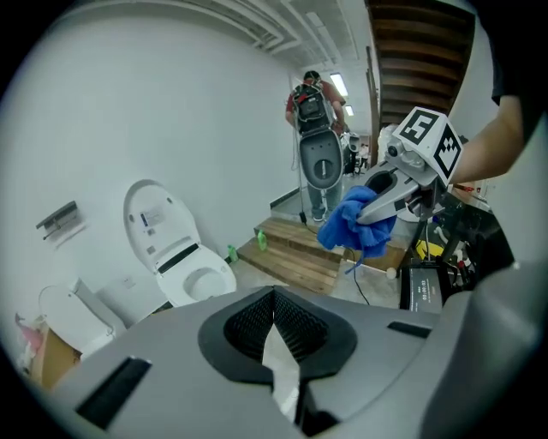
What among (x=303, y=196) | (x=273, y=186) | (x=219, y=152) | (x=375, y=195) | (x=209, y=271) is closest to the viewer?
(x=375, y=195)

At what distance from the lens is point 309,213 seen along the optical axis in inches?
60.90

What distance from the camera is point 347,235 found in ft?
0.662

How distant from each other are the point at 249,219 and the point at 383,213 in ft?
4.737

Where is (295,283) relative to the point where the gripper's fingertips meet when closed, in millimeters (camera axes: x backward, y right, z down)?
(-893, 180, 472)

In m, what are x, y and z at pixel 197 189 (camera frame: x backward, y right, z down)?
(-0.960, -0.619, -0.246)

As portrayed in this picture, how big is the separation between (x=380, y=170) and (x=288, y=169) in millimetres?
2007

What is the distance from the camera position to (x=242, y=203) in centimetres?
139.5

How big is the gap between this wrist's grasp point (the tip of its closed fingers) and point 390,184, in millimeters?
228

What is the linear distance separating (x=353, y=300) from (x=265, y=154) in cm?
178.4

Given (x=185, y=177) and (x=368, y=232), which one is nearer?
(x=368, y=232)

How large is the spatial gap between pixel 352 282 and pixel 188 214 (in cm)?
144.5

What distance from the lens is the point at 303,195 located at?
7.366 feet

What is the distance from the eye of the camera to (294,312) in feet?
0.233

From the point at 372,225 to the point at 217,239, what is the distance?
1.264 meters

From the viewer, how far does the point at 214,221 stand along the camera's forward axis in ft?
3.781

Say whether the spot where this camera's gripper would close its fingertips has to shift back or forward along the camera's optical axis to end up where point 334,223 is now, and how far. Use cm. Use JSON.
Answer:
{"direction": "forward", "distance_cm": 9.0}

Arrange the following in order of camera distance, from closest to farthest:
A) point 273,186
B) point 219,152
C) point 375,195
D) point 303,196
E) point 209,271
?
point 375,195
point 209,271
point 219,152
point 273,186
point 303,196

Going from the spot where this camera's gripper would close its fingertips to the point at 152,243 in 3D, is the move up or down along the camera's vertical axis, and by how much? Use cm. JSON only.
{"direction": "down", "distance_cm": 10.0}

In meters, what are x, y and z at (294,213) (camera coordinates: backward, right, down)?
(-1.703, 0.290, -0.092)

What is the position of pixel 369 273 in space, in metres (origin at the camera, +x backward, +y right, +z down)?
(-1.026, 0.926, 0.519)

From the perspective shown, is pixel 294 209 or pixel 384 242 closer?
pixel 384 242

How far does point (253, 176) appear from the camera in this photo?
4.712ft

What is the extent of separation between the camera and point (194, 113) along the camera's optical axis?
757 millimetres

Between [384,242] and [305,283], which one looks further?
[305,283]

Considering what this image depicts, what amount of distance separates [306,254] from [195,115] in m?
1.583

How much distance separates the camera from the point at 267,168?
160.7 cm
